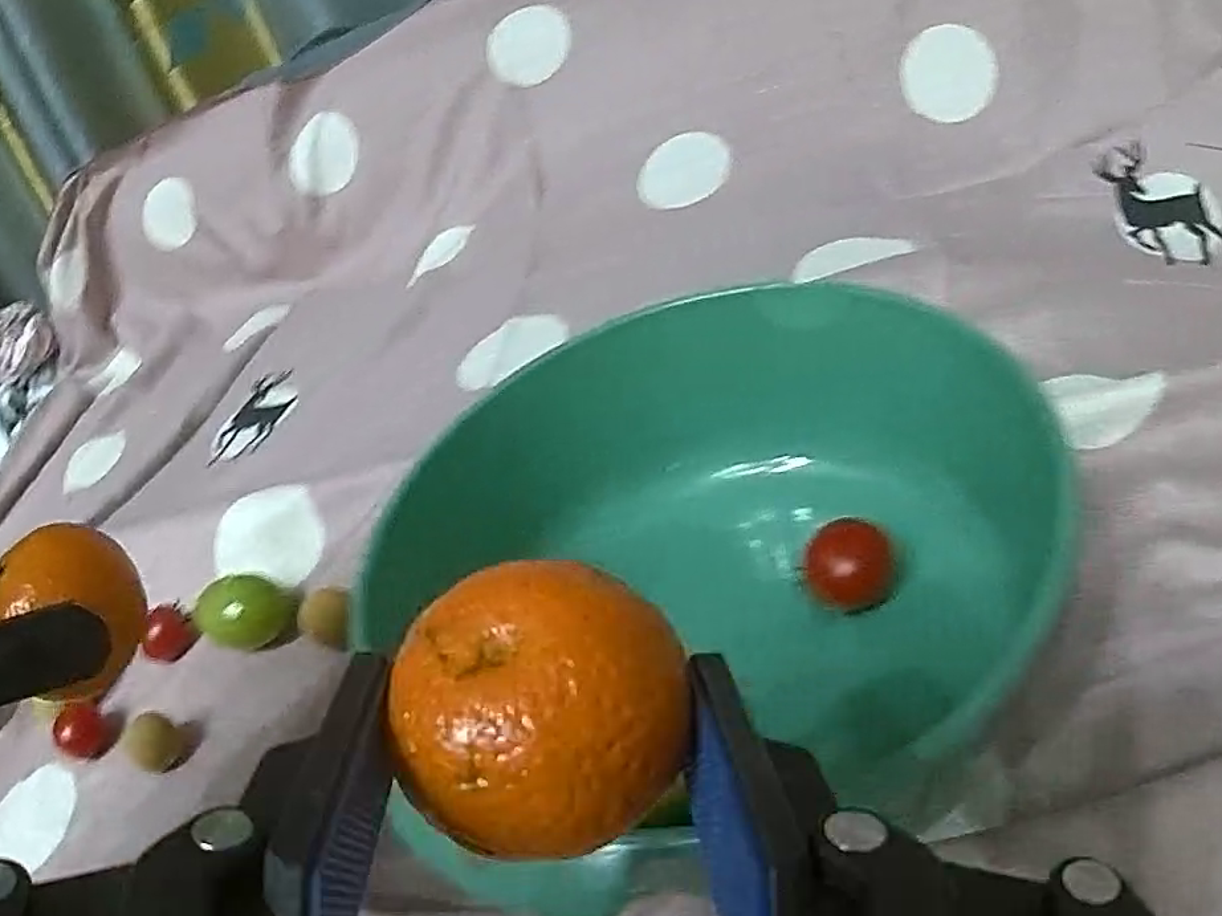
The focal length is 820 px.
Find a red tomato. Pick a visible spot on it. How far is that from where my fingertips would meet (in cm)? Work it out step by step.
Where the fingertips would meet: pixel (552, 696), depth ≈ 12.9 cm
Red tomato: pixel (851, 564), depth ≈ 24.4 cm
Forward = object depth − fingertip depth = 24.4 − 12.9 = 11.5 cm
Right of the fingertips ≈ 9.5 cm
Down from the fingertips ≈ -0.8 cm
Distance = √(forward² + right² + down²) = √(11.5² + 9.5² + (-0.8)²) = 14.9 cm
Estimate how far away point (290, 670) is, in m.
0.340
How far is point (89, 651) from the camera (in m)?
0.162
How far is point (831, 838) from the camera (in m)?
0.074
